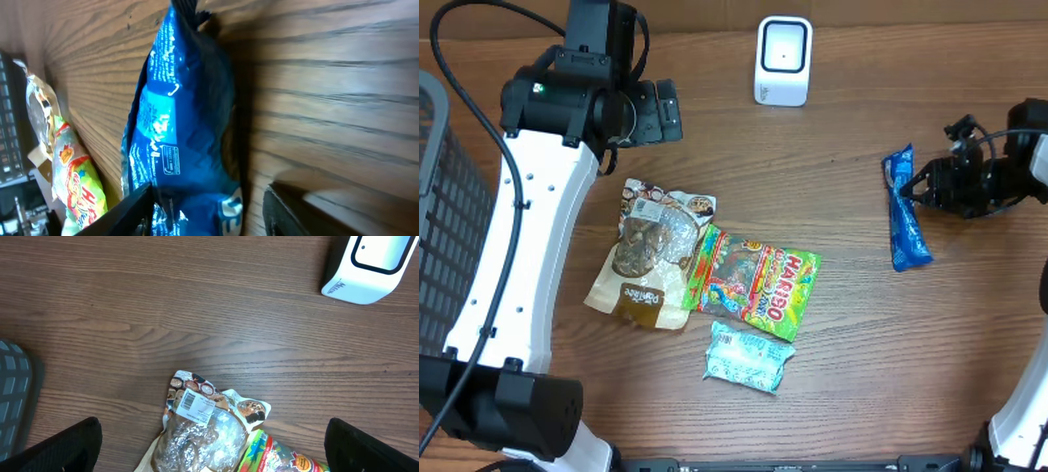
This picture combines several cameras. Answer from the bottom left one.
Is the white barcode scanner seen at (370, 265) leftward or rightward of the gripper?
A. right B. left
A
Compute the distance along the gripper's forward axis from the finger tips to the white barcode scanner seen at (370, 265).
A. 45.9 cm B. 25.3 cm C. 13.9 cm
B
